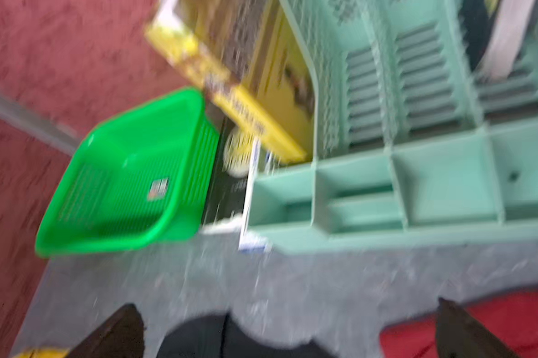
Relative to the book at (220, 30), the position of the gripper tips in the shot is lower.
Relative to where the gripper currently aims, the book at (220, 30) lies 2.4 in to the left and 2.0 in up.
